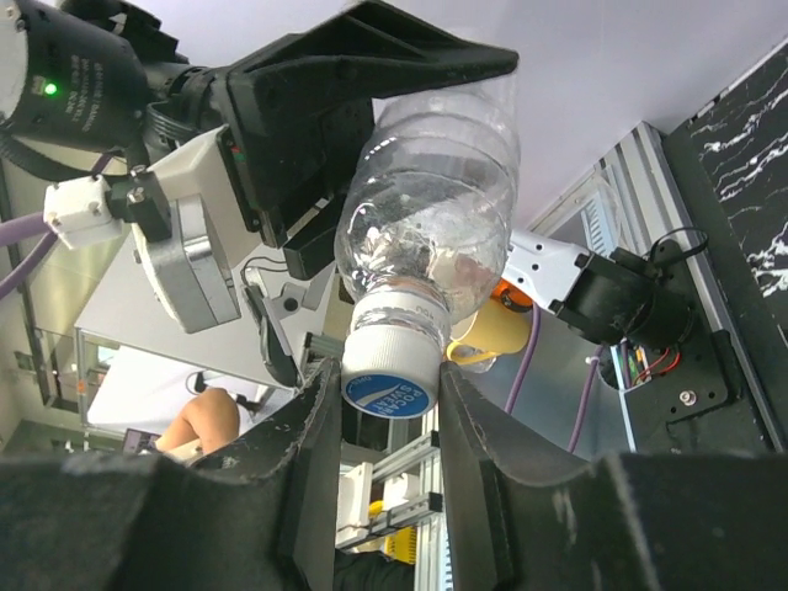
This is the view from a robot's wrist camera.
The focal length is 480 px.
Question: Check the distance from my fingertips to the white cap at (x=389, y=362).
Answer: 1.7 cm

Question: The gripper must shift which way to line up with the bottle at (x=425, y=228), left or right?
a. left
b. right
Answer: b

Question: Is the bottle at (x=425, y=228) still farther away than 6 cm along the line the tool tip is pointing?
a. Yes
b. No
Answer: b

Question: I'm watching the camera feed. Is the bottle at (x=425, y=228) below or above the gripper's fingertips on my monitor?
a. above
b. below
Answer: a

